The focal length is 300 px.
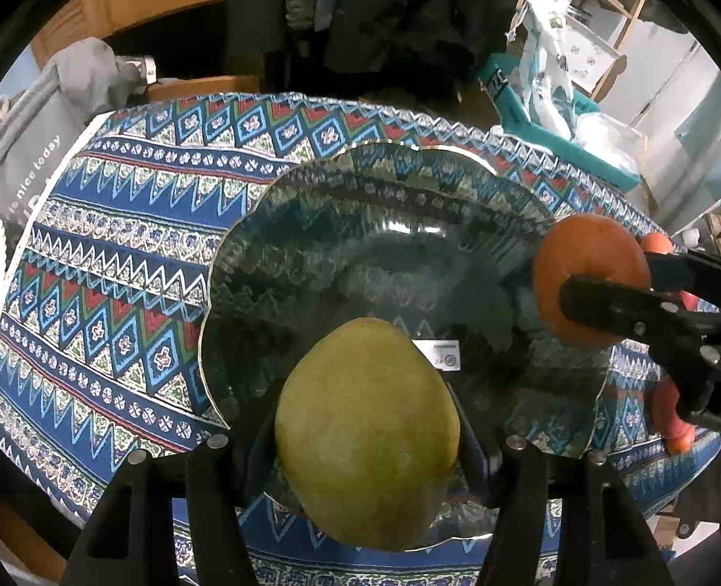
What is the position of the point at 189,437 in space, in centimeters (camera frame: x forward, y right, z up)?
(14.5, -10.7, -8.8)

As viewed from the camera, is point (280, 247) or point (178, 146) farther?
point (178, 146)

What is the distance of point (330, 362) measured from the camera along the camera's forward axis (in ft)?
0.287

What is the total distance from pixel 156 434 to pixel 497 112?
1.892ft

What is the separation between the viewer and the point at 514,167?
0.242 m

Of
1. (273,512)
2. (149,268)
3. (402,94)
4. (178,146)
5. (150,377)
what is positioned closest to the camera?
(273,512)

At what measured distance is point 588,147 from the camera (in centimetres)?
37.7

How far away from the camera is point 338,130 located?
227mm

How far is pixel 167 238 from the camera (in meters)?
0.193

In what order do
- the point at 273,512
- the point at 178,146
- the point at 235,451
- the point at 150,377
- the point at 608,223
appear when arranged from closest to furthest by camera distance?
the point at 235,451 → the point at 608,223 → the point at 273,512 → the point at 150,377 → the point at 178,146

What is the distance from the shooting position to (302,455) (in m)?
0.070

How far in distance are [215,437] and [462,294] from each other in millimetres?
177

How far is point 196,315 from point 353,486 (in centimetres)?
16.5

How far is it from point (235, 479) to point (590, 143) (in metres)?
0.653

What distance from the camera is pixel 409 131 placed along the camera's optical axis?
0.239 meters

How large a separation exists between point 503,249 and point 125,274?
0.289 m

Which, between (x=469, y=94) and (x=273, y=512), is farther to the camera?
(x=469, y=94)

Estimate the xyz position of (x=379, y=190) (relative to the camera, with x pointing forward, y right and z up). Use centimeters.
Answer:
(19.7, 1.3, 7.2)

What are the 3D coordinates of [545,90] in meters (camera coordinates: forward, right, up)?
(0.346, 0.318, 0.360)

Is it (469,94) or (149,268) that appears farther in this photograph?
(469,94)

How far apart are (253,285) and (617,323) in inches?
7.27

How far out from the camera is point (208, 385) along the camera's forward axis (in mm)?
119

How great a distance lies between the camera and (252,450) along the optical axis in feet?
0.226
